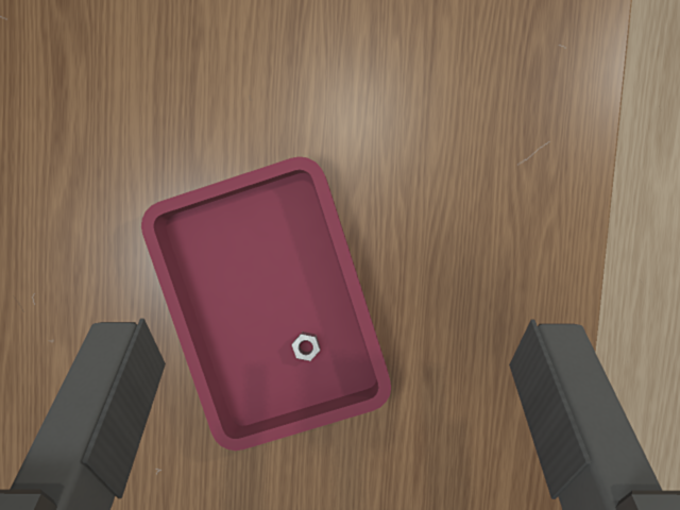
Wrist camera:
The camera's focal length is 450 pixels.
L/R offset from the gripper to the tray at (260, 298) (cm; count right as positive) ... -5.3
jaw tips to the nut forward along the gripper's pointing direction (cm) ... 10.6
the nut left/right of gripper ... left
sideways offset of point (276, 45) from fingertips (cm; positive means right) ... -4.1
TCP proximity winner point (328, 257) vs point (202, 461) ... point (328, 257)
